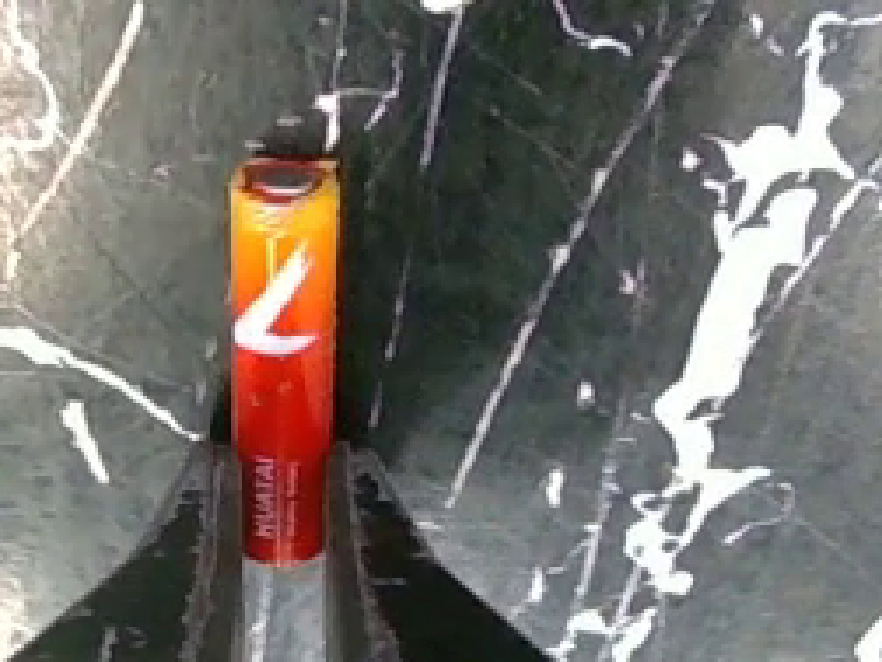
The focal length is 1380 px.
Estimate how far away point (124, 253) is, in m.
0.142
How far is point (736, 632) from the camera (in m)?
0.156
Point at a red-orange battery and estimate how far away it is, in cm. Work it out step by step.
Location: (281, 197)
Opposite edges: (232, 360), (334, 360)
Size in pixels = 334 - 232 = 102 px
True size ~ 1.0 cm
Distance = focal length * true size / size in pixels = 1380 * 1.0 / 102 = 13.5 cm
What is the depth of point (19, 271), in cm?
14.4
